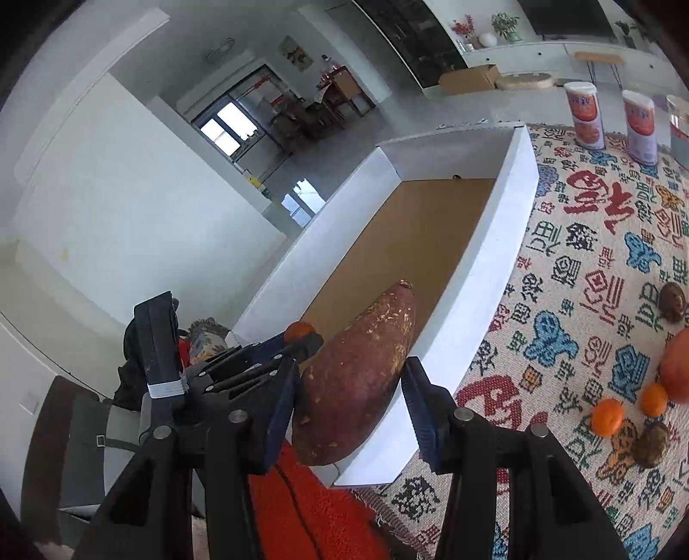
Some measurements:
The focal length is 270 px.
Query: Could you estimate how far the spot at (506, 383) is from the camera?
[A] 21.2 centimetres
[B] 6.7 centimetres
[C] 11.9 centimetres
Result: [A] 21.2 centimetres
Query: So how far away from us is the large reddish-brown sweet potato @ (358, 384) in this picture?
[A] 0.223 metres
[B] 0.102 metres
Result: [B] 0.102 metres
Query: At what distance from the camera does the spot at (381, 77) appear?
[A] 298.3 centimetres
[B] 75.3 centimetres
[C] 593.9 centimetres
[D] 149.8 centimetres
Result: [A] 298.3 centimetres
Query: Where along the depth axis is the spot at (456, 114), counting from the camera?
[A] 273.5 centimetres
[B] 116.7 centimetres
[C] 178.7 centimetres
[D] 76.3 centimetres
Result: [C] 178.7 centimetres
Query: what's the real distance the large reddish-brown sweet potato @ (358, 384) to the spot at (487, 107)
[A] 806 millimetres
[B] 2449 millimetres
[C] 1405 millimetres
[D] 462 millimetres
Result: [B] 2449 millimetres
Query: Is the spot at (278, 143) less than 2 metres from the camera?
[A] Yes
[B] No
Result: [B] No
